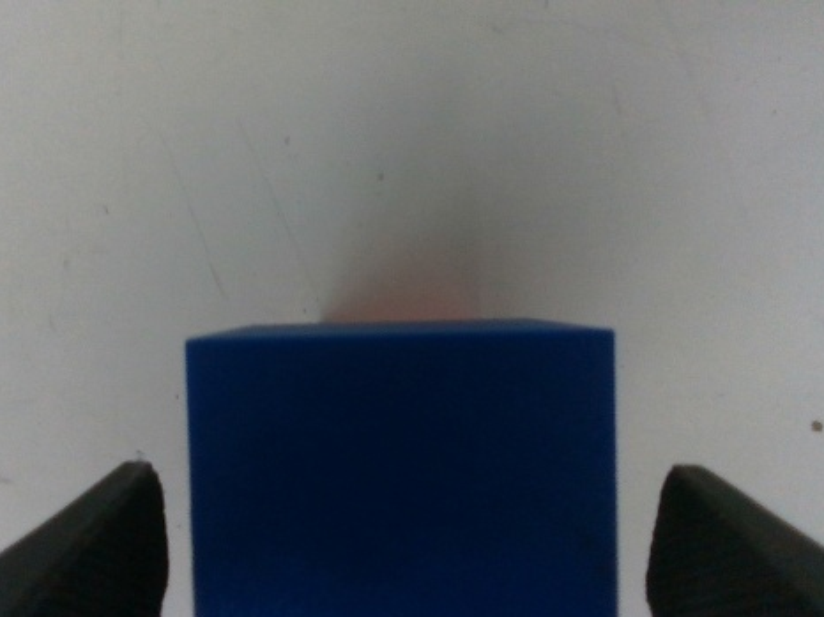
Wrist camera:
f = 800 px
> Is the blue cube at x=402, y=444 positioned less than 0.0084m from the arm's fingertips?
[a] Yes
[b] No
[b]
